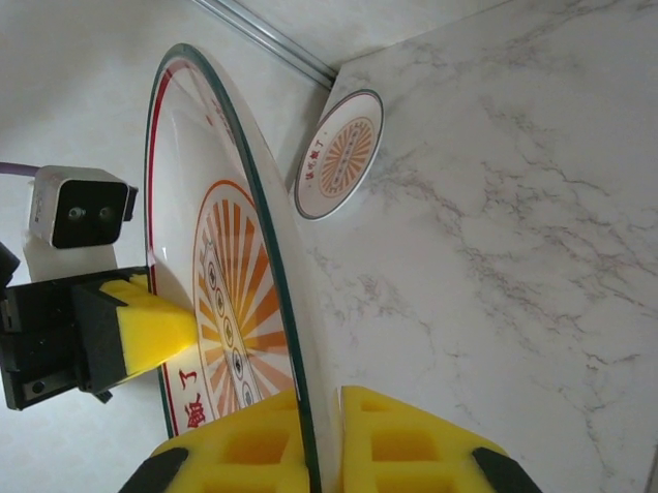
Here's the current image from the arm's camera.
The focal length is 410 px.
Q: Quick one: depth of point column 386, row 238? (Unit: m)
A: Approx. 0.460 m.
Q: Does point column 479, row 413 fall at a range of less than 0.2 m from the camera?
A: No.
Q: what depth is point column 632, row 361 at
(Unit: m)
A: Approx. 0.237 m.
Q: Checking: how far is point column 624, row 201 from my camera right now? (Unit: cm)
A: Approx. 27.1 cm.
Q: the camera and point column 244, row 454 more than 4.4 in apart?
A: No.
